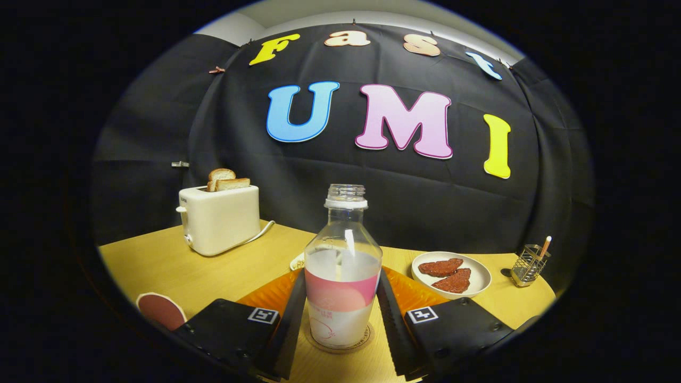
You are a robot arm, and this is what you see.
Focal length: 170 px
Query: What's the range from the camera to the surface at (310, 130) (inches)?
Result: 22.9 inches.
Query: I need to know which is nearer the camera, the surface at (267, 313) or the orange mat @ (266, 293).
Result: The surface at (267, 313).
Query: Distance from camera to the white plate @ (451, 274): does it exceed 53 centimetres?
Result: No.
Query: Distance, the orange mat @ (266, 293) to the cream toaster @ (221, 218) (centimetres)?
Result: 32.2 centimetres.
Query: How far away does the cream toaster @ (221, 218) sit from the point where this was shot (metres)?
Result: 0.320 metres.
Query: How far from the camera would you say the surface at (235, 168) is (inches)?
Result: 26.7 inches.
